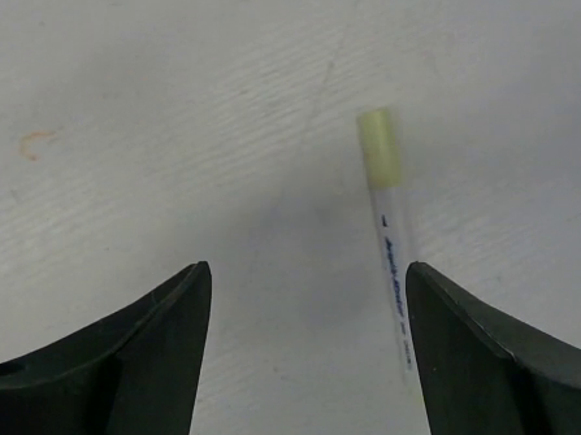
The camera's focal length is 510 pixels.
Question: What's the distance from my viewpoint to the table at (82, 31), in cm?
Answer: 20.6 centimeters.

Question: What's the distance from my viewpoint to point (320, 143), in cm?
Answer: 20.8 centimeters.

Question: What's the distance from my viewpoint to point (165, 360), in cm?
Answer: 10.7 centimeters.

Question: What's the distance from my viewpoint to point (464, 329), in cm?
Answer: 9.5 centimeters.

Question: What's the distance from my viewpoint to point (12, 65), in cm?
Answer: 20.9 centimeters.

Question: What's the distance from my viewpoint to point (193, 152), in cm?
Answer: 21.1 centimeters.

